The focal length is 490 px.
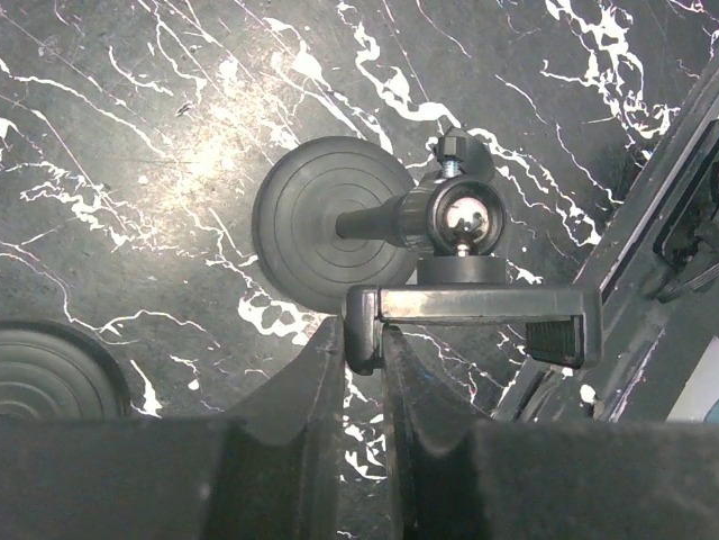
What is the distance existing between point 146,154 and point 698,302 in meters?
0.452

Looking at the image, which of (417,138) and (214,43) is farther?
(417,138)

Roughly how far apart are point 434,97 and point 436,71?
1.8 centimetres

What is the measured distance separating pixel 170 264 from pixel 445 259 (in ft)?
0.661

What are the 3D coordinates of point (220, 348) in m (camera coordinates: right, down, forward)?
(-0.086, 0.049, 0.304)

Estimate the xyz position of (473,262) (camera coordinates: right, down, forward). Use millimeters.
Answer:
(34, -2, 145)

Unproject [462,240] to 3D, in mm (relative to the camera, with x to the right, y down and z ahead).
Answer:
(33, -9, 154)

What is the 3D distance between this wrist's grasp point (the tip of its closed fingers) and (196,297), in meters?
0.180

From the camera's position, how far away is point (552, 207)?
36.8 cm

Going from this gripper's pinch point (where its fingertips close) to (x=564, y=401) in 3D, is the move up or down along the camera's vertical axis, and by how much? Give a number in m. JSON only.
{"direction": "down", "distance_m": 0.087}

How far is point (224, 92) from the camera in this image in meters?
0.295

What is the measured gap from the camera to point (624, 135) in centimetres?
38.3

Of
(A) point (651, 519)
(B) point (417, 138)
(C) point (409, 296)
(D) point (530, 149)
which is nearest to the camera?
(A) point (651, 519)

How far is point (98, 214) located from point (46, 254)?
0.116 feet

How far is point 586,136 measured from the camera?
37.3 centimetres

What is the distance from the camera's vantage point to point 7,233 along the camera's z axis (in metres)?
0.268

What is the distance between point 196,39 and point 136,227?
4.55 inches

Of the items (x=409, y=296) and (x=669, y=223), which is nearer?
(x=409, y=296)

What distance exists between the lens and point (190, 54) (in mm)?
288

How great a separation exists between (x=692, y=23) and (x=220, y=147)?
397 millimetres

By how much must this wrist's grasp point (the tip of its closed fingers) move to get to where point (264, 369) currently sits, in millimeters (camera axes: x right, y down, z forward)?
(-62, 45, 164)

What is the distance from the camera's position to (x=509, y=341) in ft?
1.198

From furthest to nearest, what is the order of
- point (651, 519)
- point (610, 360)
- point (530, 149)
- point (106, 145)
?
1. point (610, 360)
2. point (530, 149)
3. point (106, 145)
4. point (651, 519)

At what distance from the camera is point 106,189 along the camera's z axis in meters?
0.280

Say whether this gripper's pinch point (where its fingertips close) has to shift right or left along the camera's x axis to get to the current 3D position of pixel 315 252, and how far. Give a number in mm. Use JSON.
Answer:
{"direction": "left", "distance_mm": 29}

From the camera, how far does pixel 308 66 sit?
30.8cm
